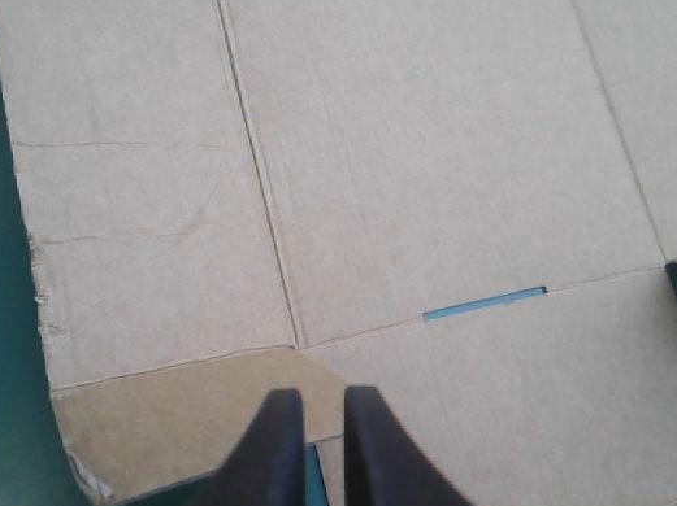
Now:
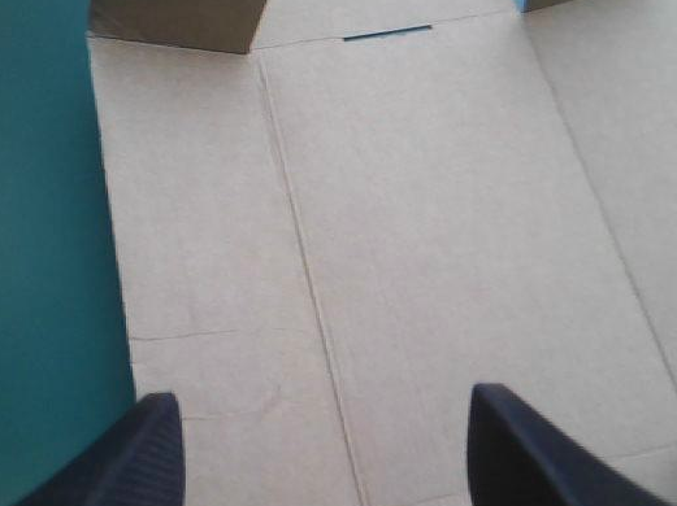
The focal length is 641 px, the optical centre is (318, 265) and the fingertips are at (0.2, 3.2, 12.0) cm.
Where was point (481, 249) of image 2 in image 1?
[441, 60]
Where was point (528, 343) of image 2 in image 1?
[488, 163]
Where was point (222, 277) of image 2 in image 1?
[131, 79]
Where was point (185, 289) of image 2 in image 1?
[83, 90]
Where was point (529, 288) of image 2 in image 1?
[493, 103]
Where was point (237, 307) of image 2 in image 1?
[150, 116]
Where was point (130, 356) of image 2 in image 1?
[14, 164]
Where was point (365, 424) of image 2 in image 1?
[302, 251]
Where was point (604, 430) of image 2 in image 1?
[567, 254]
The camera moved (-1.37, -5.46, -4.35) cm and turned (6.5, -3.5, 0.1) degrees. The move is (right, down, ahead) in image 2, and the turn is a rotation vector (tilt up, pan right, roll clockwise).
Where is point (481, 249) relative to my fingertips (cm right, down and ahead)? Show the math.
Match in image 1: (441, 60)
Lens distortion: small
Corrected for the turn = (441, 60) rotated by (-6.5, 3.5, -0.1) degrees = (478, 135)
Parallax in y = 135 - 249 = -114 px
Pixels from centre = 135 - 265 = -130 px
Depth = (focal length * move down - pixels from centre * move ahead) / parallax = (641 * (-5.46) - (-130) * (-4.35)) / (-114) = (-3499.86 - 565.5) / (-114) = -4065.36 / (-114) = 35.7 cm
Right of the camera = (x - centre x) * depth / focal length = (481 - 318) * 35.7 / 641 = 9.1 cm
Down from the camera = (y - centre y) * depth / focal length = (249 - 265) * 35.7 / 641 = -0.9 cm
Offset = (right, down, depth) - fingertips = (9.1, -0.9, 35.7) - (0.2, 3.2, 12.0) = (8.9, -4.1, 23.7) cm
Between the fingers? no
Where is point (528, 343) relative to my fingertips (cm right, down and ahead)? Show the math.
Match in image 1: (488, 163)
Lens distortion: small
Corrected for the turn = (488, 163) rotated by (-6.5, 3.5, -0.1) degrees = (528, 235)
Parallax in y = 235 - 343 = -108 px
Pixels from centre = 235 - 265 = -30 px
Depth = (focal length * move down - pixels from centre * move ahead) / parallax = (641 * (-5.46) - (-30) * (-4.35)) / (-108) = (-3499.86 - 130.5) / (-108) = -3630.36 / (-108) = 33.6 cm
Right of the camera = (x - centre x) * depth / focal length = (528 - 318) * 33.6 / 641 = 11.0 cm
Down from the camera = (y - centre y) * depth / focal length = (343 - 265) * 33.6 / 641 = 4.1 cm
Offset = (right, down, depth) - fingertips = (11.0, 4.1, 33.6) - (0.2, 3.2, 12.0) = (10.8, 0.9, 21.6) cm
Between the fingers? no
